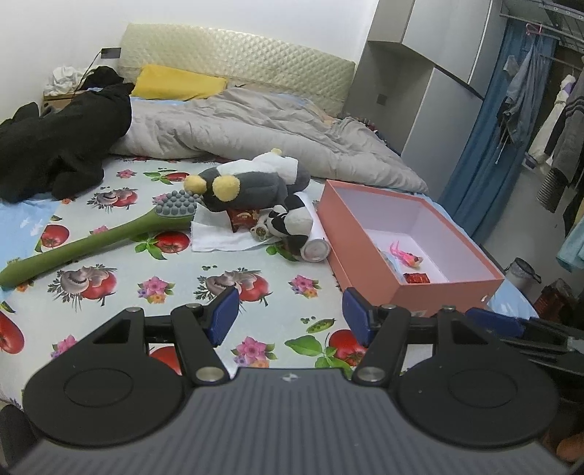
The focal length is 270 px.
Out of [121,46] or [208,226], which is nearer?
[208,226]

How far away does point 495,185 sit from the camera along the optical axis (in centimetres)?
185.6

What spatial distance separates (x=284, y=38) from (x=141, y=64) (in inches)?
42.94

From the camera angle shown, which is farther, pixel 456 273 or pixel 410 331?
pixel 456 273

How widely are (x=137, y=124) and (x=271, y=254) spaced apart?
0.634 metres

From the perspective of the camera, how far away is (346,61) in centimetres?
187.1

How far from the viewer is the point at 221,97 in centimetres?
122.3

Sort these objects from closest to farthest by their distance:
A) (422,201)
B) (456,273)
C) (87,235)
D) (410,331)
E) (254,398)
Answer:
(254,398) → (410,331) → (87,235) → (456,273) → (422,201)

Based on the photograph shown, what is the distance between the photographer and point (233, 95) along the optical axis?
1175 millimetres

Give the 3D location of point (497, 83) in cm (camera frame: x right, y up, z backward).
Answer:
(185.4, 131.3, -165.6)

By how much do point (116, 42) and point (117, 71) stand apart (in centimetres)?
24.9

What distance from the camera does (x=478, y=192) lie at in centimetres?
198.9

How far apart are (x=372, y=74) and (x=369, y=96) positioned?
204 mm

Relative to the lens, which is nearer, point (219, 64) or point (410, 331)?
point (410, 331)

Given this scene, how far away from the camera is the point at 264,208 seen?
57.8cm

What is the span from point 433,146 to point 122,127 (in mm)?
2247

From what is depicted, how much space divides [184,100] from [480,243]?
266.0 centimetres

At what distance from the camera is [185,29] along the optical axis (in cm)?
145.5

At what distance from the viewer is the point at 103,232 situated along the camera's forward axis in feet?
1.299

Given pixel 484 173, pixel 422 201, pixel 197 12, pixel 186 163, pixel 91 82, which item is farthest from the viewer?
pixel 484 173

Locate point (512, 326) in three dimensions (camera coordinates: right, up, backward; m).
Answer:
(0.176, -0.077, -0.153)

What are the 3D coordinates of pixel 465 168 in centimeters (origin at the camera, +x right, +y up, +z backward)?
(165.5, 57.8, -216.6)

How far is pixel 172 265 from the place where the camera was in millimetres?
425
